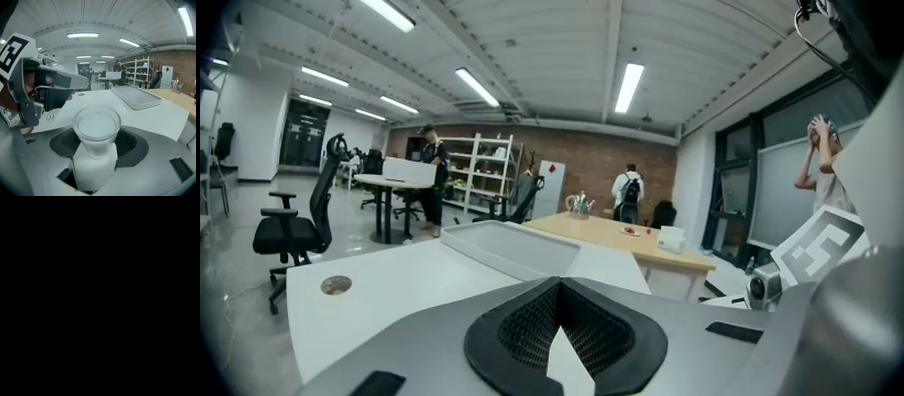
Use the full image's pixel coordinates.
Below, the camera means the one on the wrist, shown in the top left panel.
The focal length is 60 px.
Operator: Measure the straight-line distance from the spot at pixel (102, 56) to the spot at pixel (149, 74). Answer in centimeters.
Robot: 392.7 centimeters
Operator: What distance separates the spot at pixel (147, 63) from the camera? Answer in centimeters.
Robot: 222.1 centimeters
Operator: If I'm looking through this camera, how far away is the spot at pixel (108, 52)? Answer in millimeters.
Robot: 4082 millimeters
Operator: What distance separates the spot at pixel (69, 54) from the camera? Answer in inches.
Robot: 148.1 inches
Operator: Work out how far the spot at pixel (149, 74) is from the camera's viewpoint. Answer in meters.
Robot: 2.435 meters
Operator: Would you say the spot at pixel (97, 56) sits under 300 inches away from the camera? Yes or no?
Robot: Yes
